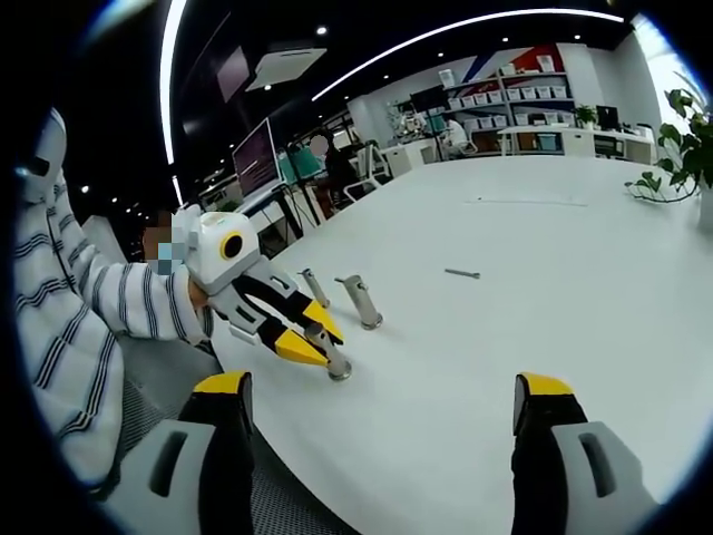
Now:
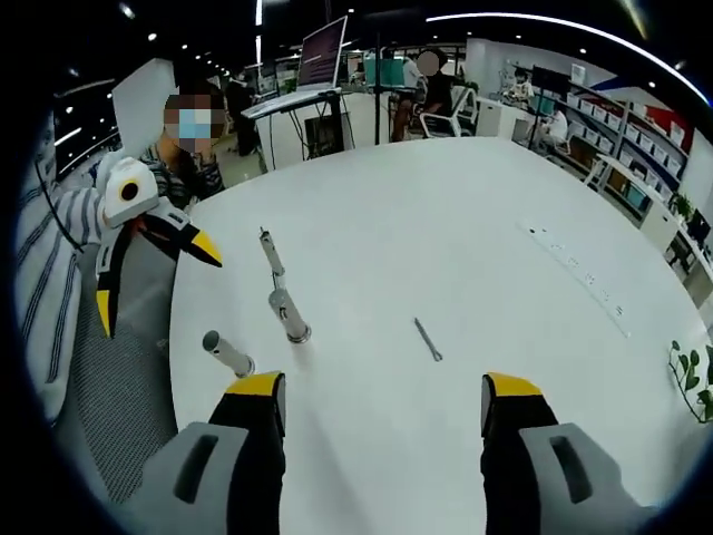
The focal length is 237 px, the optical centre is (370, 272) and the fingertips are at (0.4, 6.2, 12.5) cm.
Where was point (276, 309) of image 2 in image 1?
[355, 287]
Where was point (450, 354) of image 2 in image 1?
[484, 271]
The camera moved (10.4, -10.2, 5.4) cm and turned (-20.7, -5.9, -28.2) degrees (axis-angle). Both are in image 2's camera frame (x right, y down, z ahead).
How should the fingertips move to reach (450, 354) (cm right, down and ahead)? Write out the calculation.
In image 1: (484, 271)
Lens distortion: small
Corrected for the turn = (484, 271) rotated by (20.7, 5.9, 28.2) degrees = (525, 250)
Disparity in y = 250 - 354 = -104 px
Pixels from centre = 250 - 272 = -22 px
Depth = (focal length · move down - pixels from centre · move ahead) / disparity = (237 · (-10.2) - (-22) · 5.4) / (-104) = (-2417.4 - (-118.8)) / (-104) = -2298.6 / (-104) = 22.1 cm
Right of the camera ≈ 8.1 cm
Down from the camera ≈ 8.4 cm
Offset = (right, down, depth) - fingertips = (8.1, 8.4, 22.1) - (0.4, 6.2, 12.5) = (7.7, 2.2, 9.6) cm
Between the fingers? no
